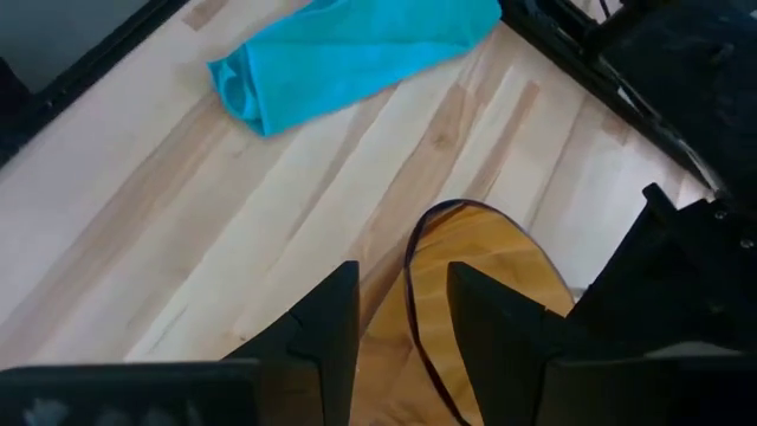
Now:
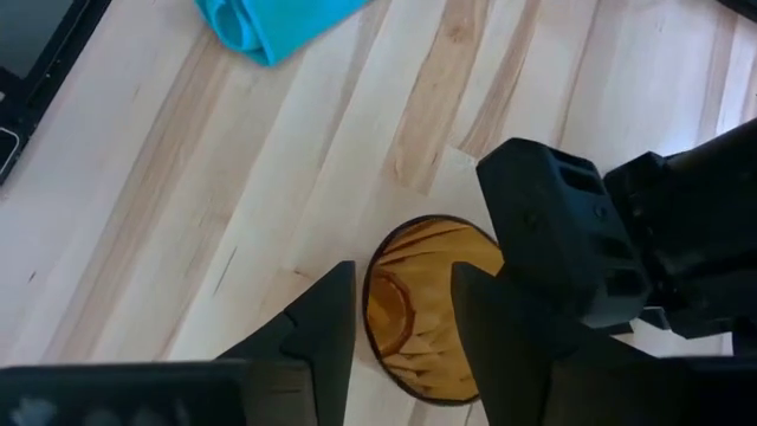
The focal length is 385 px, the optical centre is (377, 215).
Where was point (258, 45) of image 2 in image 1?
[257, 116]
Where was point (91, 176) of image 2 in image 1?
[60, 208]
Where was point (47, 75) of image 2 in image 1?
[50, 102]
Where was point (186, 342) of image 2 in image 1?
hidden
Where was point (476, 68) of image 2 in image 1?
[453, 174]
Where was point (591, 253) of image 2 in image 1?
on the gripper
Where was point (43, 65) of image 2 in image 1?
[46, 96]
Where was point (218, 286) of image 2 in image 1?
[158, 342]
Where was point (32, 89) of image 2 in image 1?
[28, 115]
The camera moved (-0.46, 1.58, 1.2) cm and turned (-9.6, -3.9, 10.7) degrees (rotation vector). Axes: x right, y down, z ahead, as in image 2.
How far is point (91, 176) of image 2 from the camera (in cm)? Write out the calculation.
In image 1: (60, 208)
Lens distortion: small
With the camera's turn undone = (60, 208) rotated by (9.6, 3.9, -10.7) degrees = (98, 200)
Parallax in y = 200 - 176 = 24 px
Pixels from centre = 200 - 215 = -15 px
Depth = (focal length * move down - pixels from centre * move ahead) / parallax = (385 * 1.58 - (-15) * 1.2) / 24 = (608.3 - (-18)) / 24 = 626.3 / 24 = 26.1 cm
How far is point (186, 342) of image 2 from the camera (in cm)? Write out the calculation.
In image 1: hidden, so can't triangulate
Depth ≈ 26.2 cm
